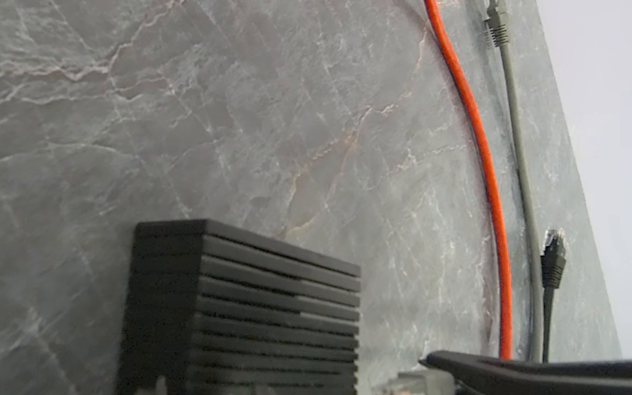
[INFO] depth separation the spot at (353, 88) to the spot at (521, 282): 0.16 m
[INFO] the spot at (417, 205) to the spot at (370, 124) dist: 0.05 m
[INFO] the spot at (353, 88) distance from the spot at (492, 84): 0.21 m
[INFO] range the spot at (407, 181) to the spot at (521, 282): 0.17 m
